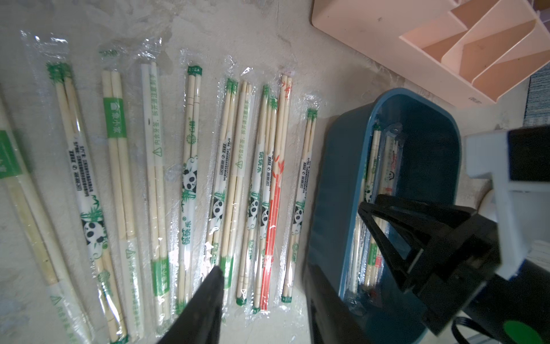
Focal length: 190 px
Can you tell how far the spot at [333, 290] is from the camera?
Somewhere near 76 millimeters.
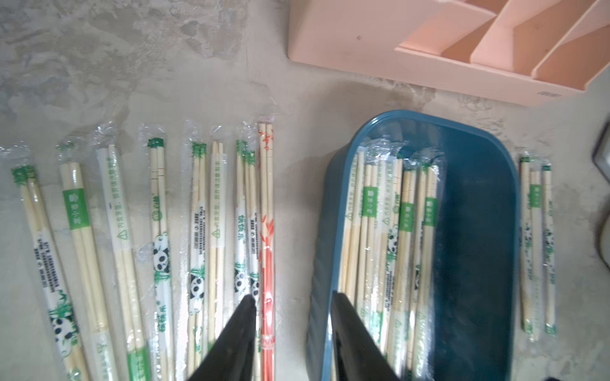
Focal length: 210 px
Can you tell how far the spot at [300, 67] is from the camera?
Somewhere near 203 millimeters.
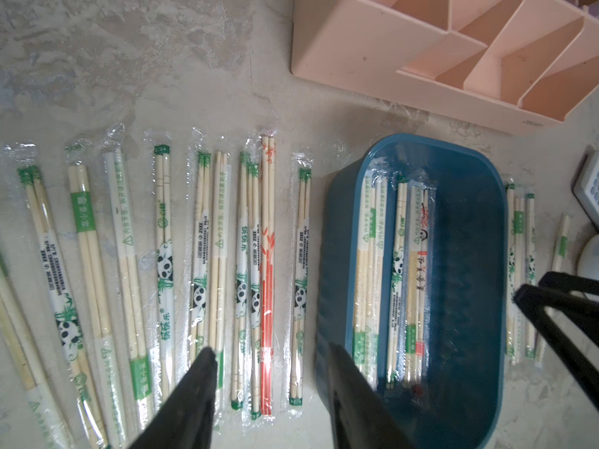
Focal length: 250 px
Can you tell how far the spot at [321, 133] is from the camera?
Somewhere near 246 millimeters.
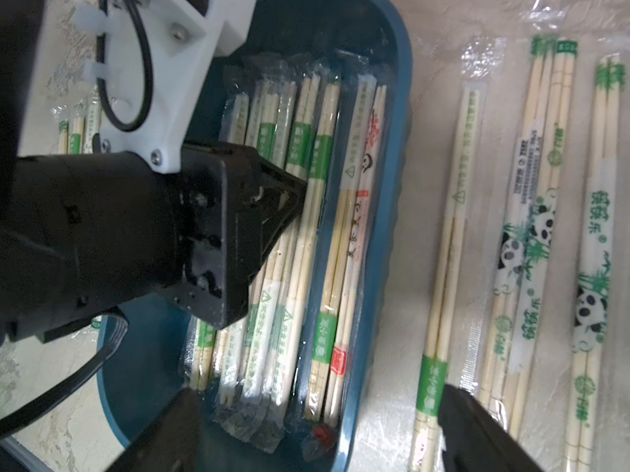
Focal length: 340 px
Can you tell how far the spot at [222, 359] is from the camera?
Somewhere near 238 millimeters.
